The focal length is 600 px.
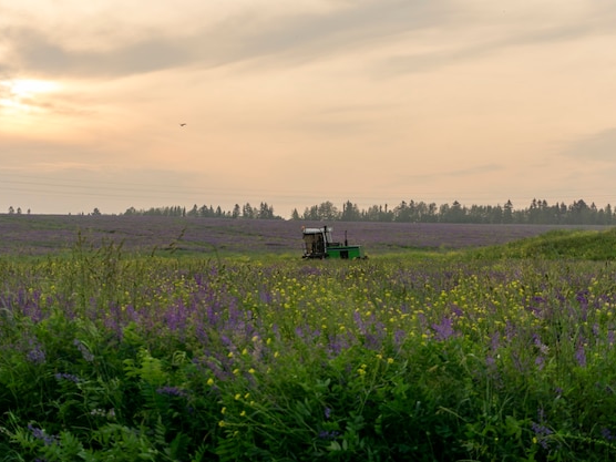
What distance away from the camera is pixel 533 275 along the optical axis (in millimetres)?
7655

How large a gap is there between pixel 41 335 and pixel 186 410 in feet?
5.94

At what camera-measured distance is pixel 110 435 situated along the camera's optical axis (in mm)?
4021

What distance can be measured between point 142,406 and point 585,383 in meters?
3.06

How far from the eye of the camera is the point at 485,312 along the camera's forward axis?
6698 mm

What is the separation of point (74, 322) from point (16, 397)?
2.57ft

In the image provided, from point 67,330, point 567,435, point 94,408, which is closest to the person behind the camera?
point 567,435

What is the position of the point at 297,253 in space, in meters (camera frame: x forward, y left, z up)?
(34.90, 0.61, -1.30)

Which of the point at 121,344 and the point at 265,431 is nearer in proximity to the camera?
the point at 265,431

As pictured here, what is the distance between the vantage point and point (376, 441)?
366 centimetres

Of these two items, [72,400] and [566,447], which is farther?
[72,400]

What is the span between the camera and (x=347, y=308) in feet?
19.8

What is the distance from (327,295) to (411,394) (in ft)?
15.7

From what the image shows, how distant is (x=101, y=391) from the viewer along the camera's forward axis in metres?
4.61

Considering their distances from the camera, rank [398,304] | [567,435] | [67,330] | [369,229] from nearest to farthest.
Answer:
1. [567,435]
2. [67,330]
3. [398,304]
4. [369,229]

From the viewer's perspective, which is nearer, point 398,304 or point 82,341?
point 82,341

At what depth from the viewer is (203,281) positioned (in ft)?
30.4

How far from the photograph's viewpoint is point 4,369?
4.92 m

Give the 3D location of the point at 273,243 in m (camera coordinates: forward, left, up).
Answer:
(44.69, 2.61, -0.92)

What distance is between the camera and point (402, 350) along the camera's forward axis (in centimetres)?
421

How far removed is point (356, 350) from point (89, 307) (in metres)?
2.97

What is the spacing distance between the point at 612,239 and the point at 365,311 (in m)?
27.1

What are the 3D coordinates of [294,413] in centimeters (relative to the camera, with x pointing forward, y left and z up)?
(368, 8, -113)
